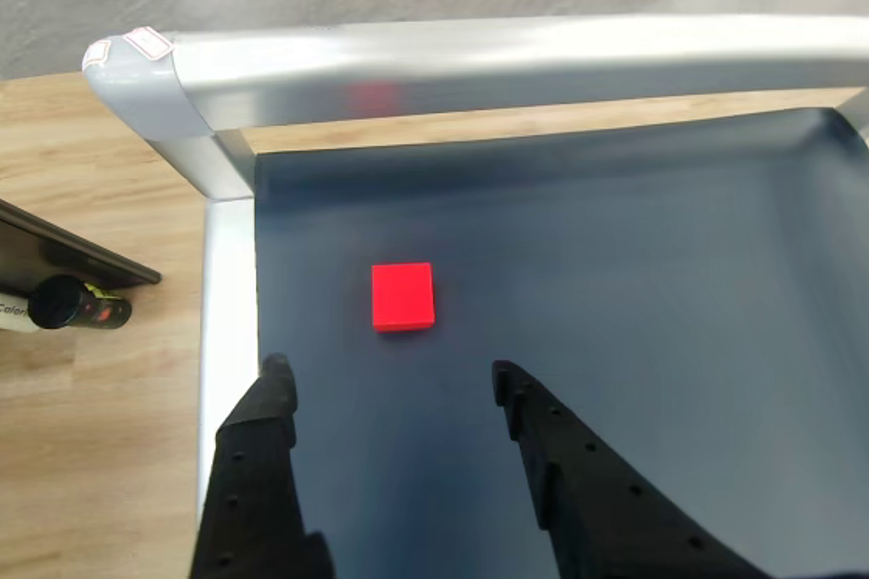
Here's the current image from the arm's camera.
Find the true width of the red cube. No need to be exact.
3 cm
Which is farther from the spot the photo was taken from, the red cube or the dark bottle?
the dark bottle
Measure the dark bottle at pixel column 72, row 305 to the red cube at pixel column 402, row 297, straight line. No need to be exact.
91 cm
